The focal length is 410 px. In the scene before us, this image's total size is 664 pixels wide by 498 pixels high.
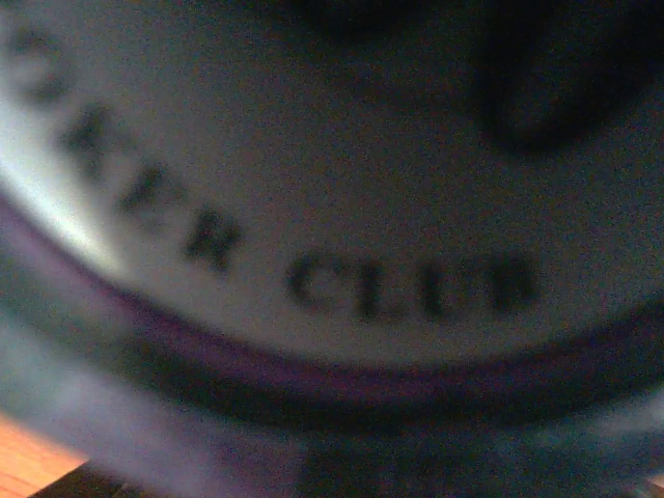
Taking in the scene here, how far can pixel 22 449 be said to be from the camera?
0.100 metres

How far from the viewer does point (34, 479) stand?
0.103 m
